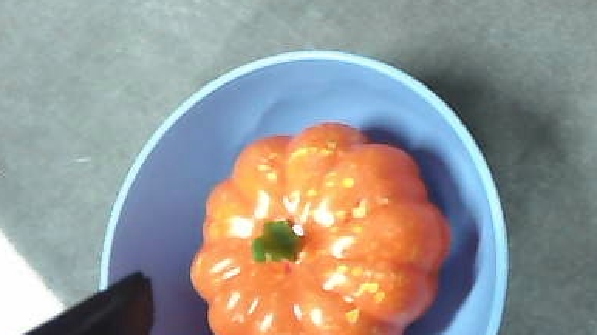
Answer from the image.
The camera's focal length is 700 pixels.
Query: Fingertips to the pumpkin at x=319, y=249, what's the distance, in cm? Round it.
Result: 9
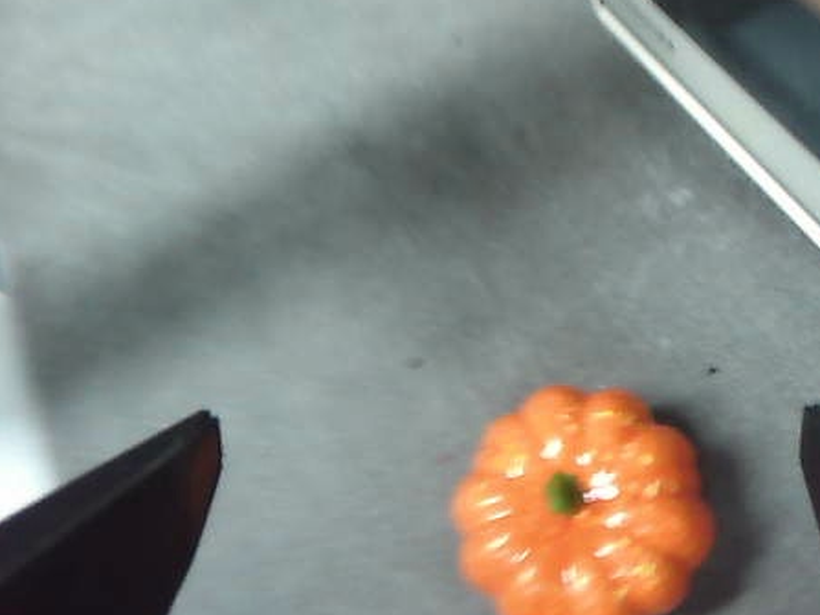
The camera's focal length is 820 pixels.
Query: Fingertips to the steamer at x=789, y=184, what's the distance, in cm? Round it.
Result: 22
